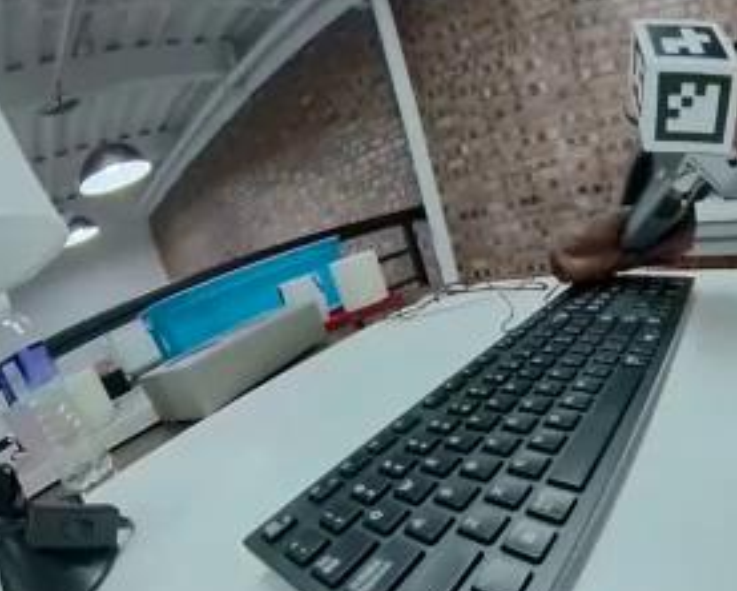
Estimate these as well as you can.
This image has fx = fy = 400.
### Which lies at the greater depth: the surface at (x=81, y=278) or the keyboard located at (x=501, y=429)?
The surface at (x=81, y=278)

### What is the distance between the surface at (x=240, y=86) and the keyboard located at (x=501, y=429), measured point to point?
13.9 ft

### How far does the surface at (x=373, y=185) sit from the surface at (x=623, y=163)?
5.4 ft

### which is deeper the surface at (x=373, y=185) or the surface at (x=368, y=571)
The surface at (x=373, y=185)

